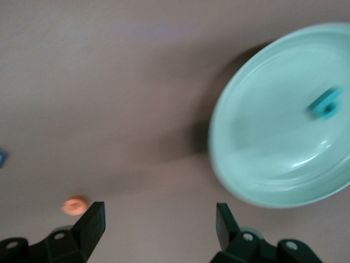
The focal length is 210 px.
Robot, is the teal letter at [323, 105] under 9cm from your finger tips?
Nope
